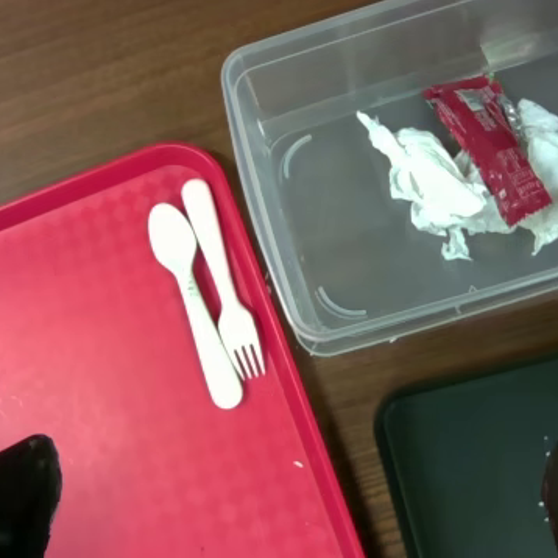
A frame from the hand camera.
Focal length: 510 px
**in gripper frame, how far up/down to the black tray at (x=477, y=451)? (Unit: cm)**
down: 17.9 cm

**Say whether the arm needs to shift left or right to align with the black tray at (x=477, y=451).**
right

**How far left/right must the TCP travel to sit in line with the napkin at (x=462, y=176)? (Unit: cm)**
right: 10.8 cm

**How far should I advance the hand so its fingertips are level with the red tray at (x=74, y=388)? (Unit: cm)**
roughly 23.4 cm

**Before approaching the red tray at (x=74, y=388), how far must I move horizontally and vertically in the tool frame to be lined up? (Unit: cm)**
left: 17.1 cm, then down: 16.2 cm

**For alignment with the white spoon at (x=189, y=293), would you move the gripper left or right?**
left

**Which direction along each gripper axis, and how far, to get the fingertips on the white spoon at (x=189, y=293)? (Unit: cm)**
left: 8.3 cm, then down: 9.4 cm, then forward: 25.7 cm

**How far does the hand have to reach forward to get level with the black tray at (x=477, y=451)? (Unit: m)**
roughly 0.190 m

